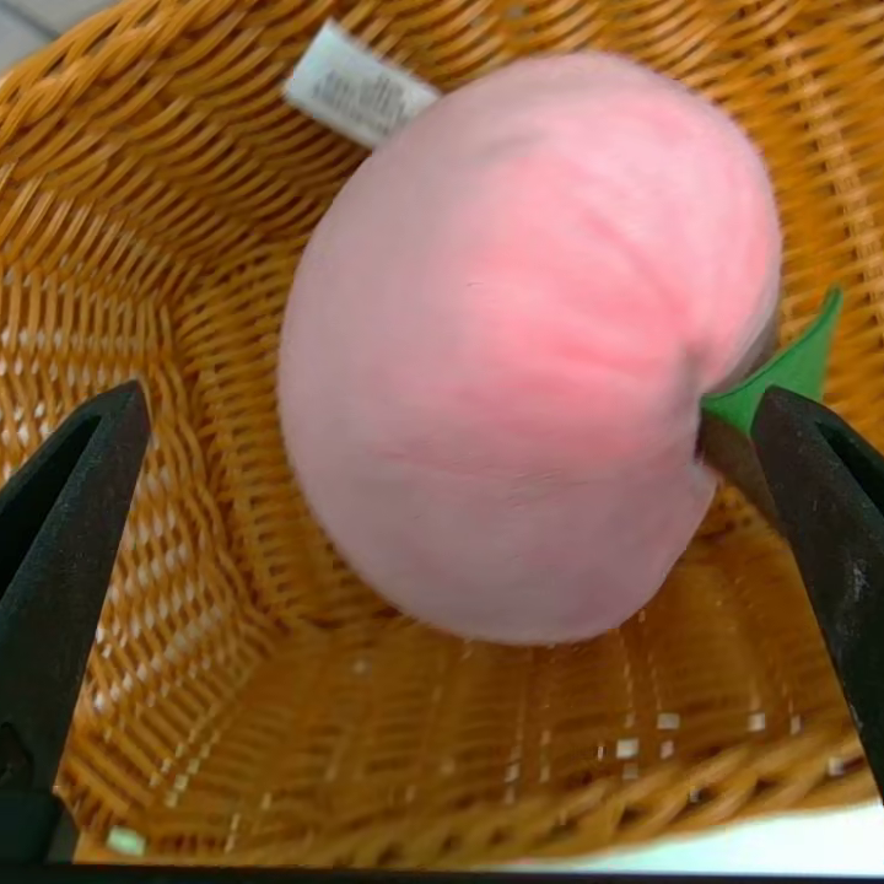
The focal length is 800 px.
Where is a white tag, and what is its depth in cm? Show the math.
Position in the image: (364, 96)
Edge pixels: (335, 129), (382, 59)
Apparent span = sqrt((382 - 335)^2 + (129 - 59)^2) = 84 px
Actual span ≈ 2.1 cm
Distance from the camera = focal length * actual span / apparent span = 800 * 2.1 / 84 = 20.0 cm
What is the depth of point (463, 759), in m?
0.179
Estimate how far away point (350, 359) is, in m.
0.158
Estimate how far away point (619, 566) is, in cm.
16.5
